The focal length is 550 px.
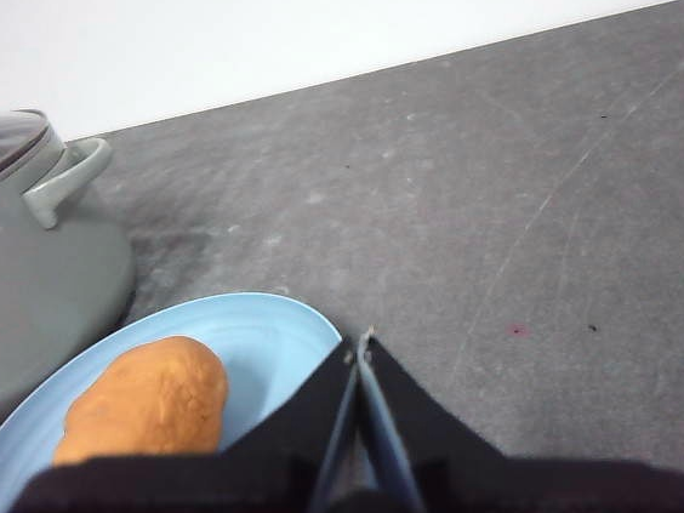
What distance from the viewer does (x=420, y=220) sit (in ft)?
1.31

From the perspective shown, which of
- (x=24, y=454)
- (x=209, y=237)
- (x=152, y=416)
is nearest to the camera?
(x=152, y=416)

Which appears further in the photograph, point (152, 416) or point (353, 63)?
point (353, 63)

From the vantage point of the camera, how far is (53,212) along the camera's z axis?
32.3 cm

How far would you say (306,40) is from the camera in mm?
730

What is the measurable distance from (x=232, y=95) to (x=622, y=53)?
20.24 inches

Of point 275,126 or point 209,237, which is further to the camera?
point 275,126

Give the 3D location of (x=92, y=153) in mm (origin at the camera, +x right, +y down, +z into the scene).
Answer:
(-160, -66, 357)

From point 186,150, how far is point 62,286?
381 millimetres

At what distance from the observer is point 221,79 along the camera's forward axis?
78.6 cm

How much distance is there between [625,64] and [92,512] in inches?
22.85

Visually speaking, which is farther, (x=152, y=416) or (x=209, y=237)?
(x=209, y=237)

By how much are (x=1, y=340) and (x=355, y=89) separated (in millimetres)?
511

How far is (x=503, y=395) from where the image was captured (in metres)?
0.26

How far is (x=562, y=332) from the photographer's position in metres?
0.27

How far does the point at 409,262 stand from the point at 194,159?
37.9 cm

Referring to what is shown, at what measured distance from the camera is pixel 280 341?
32.6 cm

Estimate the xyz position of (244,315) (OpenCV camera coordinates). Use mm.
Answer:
(-61, 37, 345)

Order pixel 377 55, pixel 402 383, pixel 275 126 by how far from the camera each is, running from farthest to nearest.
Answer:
pixel 377 55 → pixel 275 126 → pixel 402 383

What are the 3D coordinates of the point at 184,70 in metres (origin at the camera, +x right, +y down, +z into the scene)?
(-0.224, -0.265, 0.786)

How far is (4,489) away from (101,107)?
0.69 meters

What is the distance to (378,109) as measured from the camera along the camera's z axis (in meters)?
0.61

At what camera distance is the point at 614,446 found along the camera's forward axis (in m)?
0.22
